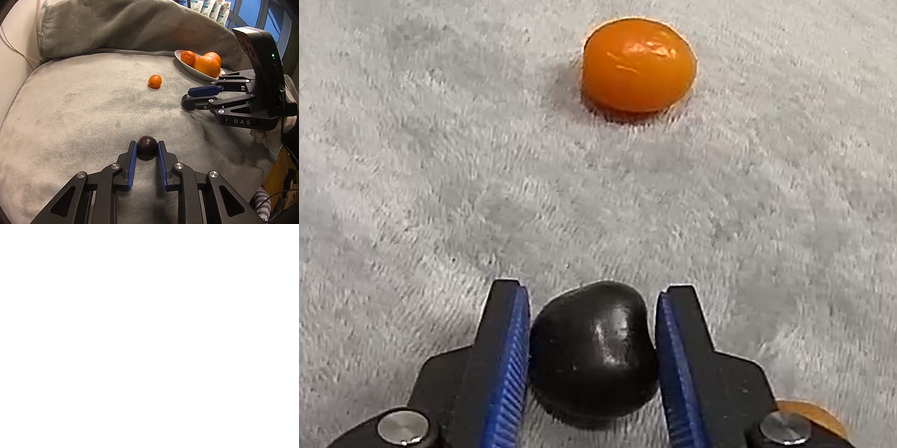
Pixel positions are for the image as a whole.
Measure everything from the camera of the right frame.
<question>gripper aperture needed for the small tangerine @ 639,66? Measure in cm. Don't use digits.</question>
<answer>Three centimetres.</answer>
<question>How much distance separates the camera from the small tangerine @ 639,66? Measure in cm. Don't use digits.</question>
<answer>Fifteen centimetres.</answer>
